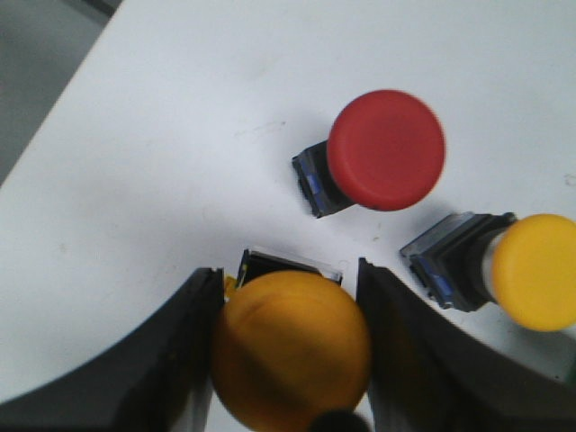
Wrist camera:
1. Taking the yellow button at (x=535, y=256) as the fixed target, in which direction, right or left, must the red button at (x=387, y=137) travel within the frame?
right
2. Is the red button at (x=387, y=137) over 1.5 cm wide? Yes or no?
yes
3. Assuming the red button at (x=387, y=137) stays put, should the yellow button at (x=535, y=256) be carried down or up in the picture to reach it?
up
